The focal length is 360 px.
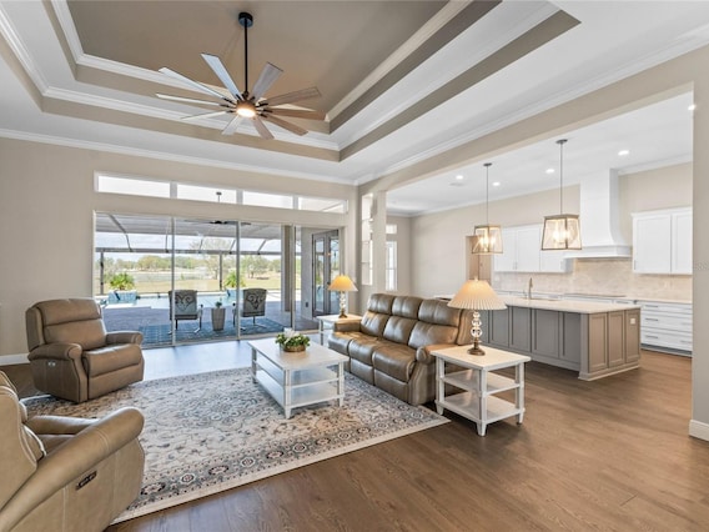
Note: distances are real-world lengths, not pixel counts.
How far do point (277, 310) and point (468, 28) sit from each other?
6006 mm

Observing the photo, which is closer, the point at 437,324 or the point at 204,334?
the point at 437,324

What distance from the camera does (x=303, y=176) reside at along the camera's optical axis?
6.93 metres

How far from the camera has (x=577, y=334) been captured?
4795mm

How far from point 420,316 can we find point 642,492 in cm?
233

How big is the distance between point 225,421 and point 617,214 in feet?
24.5

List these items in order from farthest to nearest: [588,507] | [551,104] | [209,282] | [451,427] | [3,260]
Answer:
[209,282] → [3,260] → [551,104] → [451,427] → [588,507]

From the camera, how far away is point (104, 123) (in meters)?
4.45

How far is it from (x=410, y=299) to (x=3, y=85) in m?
4.97

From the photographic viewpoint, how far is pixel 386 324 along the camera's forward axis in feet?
15.2

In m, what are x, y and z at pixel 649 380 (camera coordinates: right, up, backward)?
(3.61, -1.40, -4.56)

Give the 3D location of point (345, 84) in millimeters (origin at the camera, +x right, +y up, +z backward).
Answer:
(-126, 2276, -4472)

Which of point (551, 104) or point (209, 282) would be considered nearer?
point (551, 104)

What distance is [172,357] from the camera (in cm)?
519

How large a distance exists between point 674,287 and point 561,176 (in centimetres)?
266

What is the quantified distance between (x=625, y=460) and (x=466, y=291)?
165cm

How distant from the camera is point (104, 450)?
64.0 inches

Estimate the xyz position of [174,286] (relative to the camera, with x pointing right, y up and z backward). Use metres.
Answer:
(-3.12, -0.36, -6.02)

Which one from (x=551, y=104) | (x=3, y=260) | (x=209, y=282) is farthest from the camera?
(x=209, y=282)

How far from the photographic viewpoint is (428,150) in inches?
217

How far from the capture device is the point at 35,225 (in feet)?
15.9

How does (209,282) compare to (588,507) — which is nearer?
(588,507)

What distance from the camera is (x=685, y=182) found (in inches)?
243
